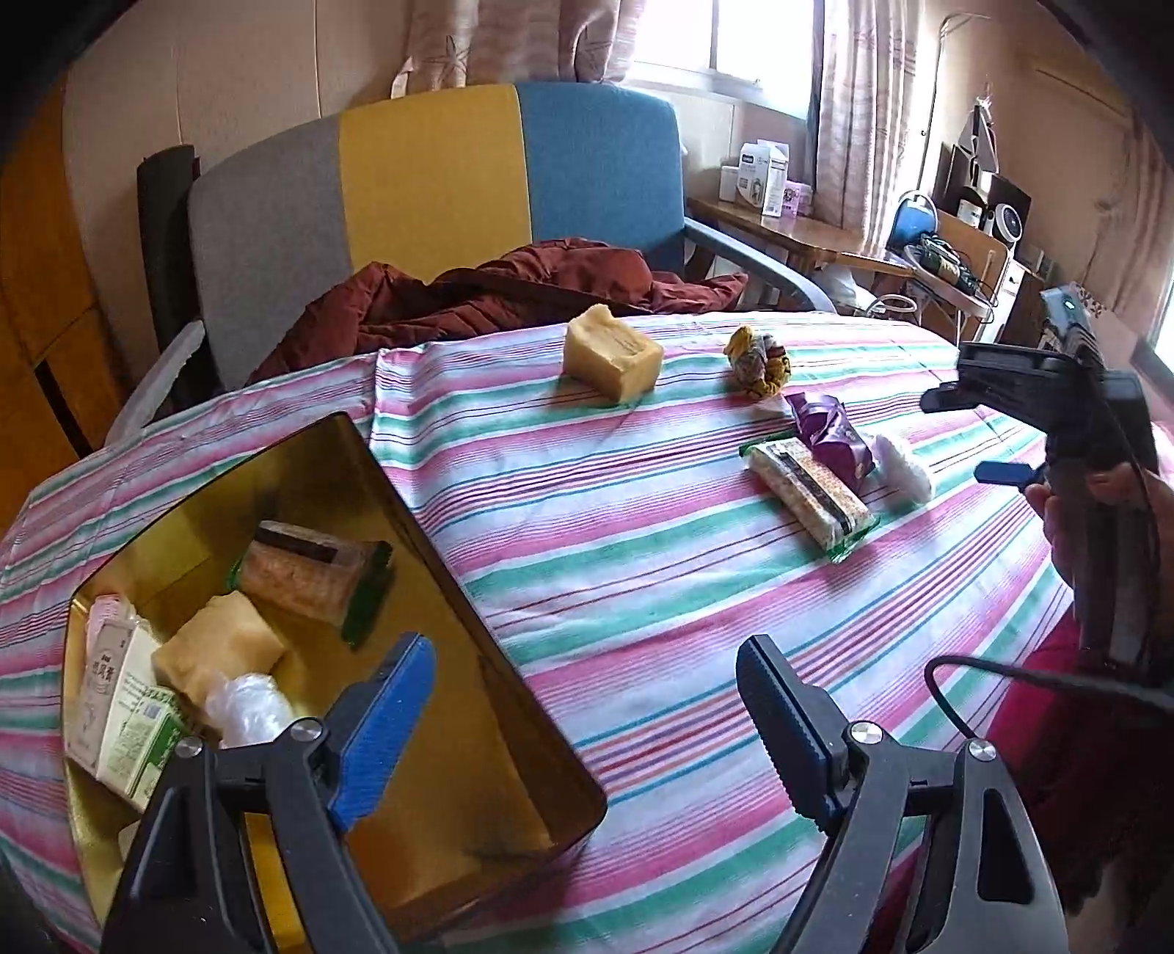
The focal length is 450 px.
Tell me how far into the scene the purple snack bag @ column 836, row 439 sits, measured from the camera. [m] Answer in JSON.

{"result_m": 0.294}

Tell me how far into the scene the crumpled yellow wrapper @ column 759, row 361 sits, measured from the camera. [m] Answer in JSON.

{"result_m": 0.353}

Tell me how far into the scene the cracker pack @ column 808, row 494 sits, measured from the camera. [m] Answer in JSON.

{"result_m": 0.273}

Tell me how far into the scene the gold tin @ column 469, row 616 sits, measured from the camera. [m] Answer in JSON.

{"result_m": 0.179}

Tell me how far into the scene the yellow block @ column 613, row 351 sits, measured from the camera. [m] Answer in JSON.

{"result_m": 0.344}

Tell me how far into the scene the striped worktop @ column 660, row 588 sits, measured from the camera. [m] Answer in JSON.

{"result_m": 0.243}

